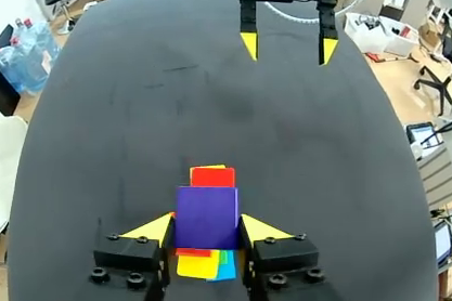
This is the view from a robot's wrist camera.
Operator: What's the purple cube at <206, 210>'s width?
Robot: around 3.0 cm
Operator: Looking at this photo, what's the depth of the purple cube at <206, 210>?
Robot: around 10.5 cm
